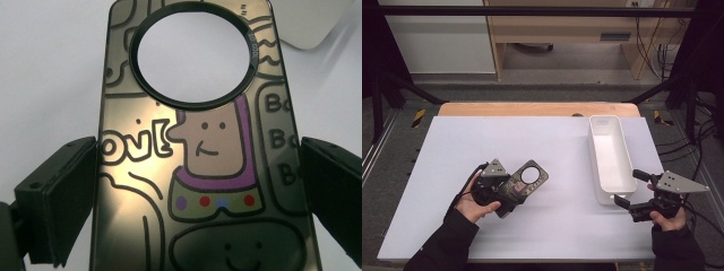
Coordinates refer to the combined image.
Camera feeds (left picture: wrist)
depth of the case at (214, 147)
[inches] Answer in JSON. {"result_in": 3.4}
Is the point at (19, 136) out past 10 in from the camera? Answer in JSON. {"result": false}
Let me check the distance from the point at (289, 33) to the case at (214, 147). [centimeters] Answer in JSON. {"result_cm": 24.1}
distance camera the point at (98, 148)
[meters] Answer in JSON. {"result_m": 0.087}
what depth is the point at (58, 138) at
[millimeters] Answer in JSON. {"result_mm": 187}
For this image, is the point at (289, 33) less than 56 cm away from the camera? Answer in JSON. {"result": true}
